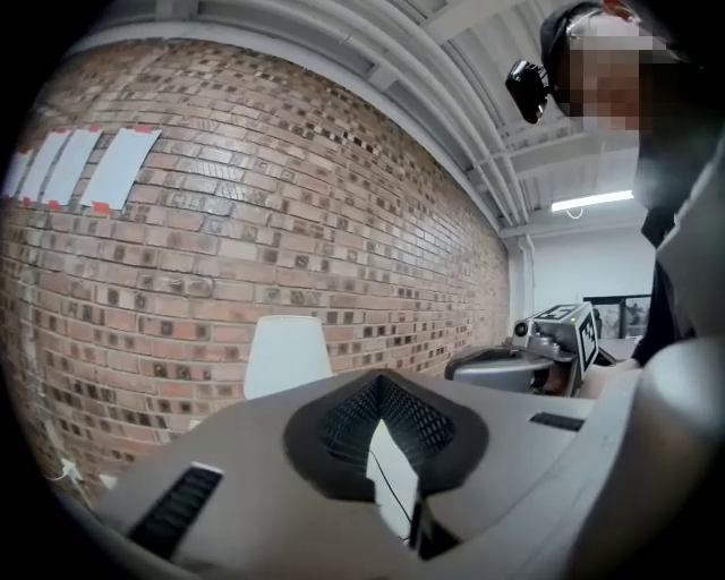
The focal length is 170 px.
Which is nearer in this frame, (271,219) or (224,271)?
(224,271)

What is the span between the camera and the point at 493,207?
2375mm

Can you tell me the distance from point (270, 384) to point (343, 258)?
48.3cm

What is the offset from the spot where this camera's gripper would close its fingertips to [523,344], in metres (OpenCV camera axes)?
(0.163, 0.018, 0.044)

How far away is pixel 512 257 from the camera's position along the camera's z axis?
275.2cm

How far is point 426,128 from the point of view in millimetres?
1211

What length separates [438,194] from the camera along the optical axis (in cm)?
115.6

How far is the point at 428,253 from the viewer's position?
3.301 ft

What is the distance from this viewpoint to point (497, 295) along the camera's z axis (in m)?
2.105

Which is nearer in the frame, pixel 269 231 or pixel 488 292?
pixel 269 231

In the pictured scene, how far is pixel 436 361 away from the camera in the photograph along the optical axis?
1.023m

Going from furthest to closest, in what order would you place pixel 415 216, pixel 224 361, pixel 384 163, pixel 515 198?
1. pixel 515 198
2. pixel 415 216
3. pixel 384 163
4. pixel 224 361

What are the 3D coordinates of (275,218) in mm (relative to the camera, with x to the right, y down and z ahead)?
(-323, -213, 490)

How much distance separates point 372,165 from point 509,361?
92.4 cm

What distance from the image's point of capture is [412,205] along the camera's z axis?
3.075ft

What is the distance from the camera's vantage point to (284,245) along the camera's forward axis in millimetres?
509

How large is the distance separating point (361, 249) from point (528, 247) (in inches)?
130.19

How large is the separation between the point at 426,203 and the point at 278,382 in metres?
1.163

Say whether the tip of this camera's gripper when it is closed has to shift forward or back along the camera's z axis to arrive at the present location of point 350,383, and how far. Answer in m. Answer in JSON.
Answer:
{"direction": "back", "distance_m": 0.024}

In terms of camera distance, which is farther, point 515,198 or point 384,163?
point 515,198

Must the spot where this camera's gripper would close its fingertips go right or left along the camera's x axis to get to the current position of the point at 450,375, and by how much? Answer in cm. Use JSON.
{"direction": "right", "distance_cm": 5.8}

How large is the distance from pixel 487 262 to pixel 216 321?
7.653 feet

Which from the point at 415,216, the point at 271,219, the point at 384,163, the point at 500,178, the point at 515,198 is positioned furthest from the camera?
the point at 515,198

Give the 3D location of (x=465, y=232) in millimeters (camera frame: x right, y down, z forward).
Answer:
(811, -458, 1413)

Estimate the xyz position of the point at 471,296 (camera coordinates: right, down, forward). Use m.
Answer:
(0.873, 0.117, 1.428)

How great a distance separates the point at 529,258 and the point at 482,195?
1561 mm

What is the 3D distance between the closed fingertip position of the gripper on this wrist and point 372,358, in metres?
0.656
